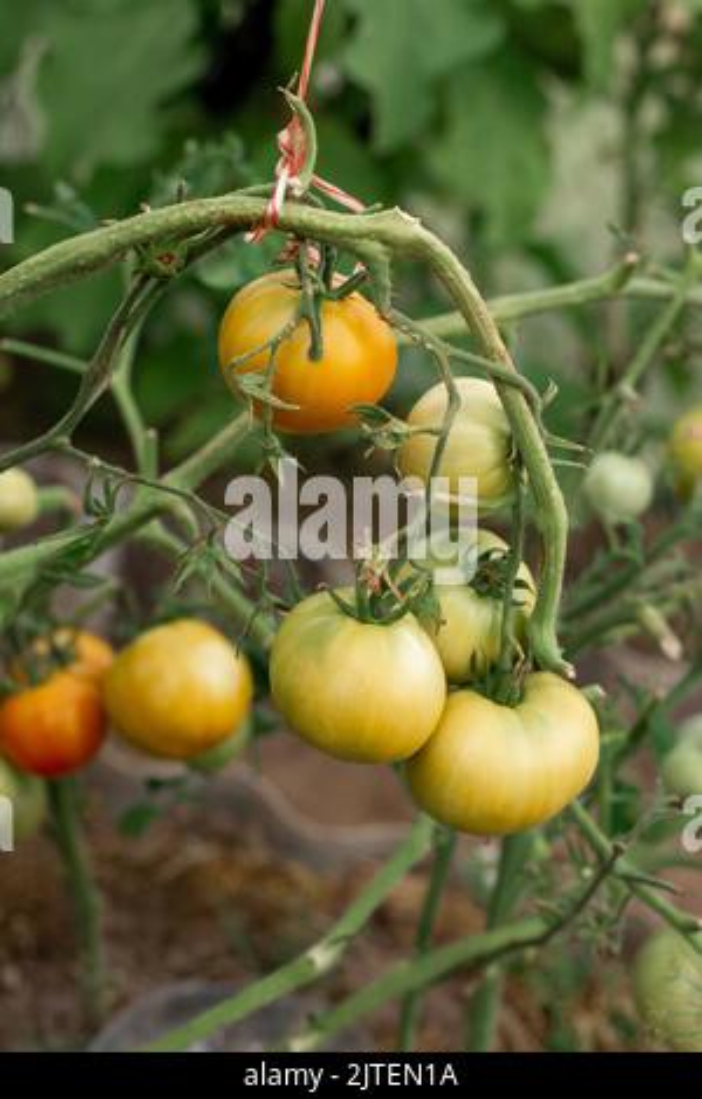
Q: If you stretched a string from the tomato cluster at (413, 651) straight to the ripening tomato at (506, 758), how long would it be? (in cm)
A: roughly 5.9cm
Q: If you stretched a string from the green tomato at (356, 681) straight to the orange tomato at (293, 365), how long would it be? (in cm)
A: roughly 12.3cm
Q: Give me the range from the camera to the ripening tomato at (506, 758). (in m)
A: roughly 0.954m
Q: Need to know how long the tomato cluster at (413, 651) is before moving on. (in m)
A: roughly 0.233m
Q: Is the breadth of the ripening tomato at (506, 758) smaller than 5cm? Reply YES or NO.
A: NO
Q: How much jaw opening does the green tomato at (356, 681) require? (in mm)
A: roughly 70mm
